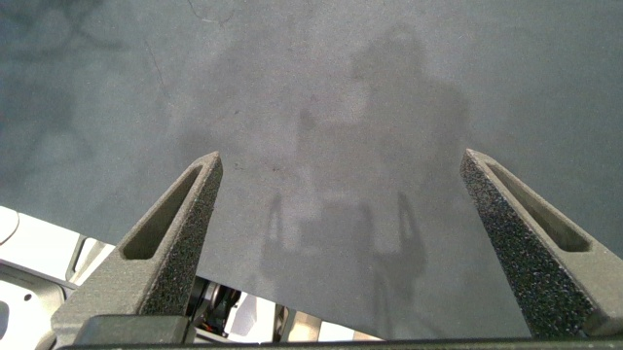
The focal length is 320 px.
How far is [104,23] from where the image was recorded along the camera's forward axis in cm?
28.1

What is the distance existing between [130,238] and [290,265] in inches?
6.96

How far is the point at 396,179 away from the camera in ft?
0.809

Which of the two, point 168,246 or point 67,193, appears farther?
point 67,193

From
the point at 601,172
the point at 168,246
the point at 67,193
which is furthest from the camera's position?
the point at 67,193

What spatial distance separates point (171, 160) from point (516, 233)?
0.250 metres

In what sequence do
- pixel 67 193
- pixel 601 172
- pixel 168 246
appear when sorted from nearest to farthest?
pixel 168 246 < pixel 601 172 < pixel 67 193

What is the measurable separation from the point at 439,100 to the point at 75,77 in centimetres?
31.4

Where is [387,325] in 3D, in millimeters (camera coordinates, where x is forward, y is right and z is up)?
(237, 54, -113)

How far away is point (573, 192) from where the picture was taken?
235 mm

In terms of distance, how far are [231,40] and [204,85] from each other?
0.145 ft

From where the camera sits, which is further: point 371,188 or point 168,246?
point 371,188

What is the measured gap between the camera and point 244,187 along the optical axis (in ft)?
0.841

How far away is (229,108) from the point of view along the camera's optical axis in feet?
0.863

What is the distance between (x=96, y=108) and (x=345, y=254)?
24.7cm

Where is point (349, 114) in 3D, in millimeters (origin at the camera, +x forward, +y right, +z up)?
(254, 27, 49)

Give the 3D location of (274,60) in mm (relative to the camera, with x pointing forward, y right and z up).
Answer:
(263, -35, 96)

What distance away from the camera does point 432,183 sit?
24.4cm

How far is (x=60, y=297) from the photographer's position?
329mm

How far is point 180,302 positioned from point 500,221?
3.86 inches

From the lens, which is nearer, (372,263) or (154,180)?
(372,263)

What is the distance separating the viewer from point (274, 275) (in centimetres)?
24.8

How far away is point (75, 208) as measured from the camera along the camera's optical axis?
0.269 meters
